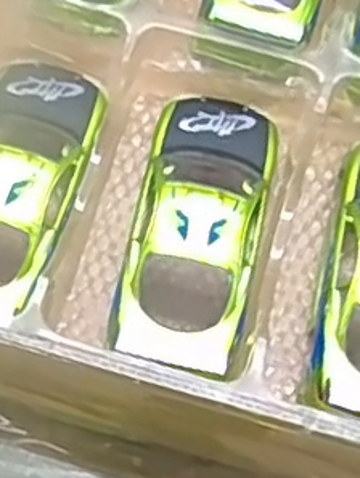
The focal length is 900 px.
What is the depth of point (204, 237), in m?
0.344
